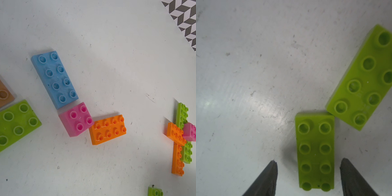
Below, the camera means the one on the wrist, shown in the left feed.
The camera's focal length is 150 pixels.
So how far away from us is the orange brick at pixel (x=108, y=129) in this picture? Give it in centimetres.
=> 23.8 centimetres
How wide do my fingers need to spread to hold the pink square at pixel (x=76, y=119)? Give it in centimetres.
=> 3.8 centimetres
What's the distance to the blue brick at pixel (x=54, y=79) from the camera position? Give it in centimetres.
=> 19.6 centimetres
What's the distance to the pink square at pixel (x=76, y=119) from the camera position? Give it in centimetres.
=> 19.7 centimetres
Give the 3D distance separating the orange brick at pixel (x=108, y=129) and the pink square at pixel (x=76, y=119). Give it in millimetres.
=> 62 millimetres
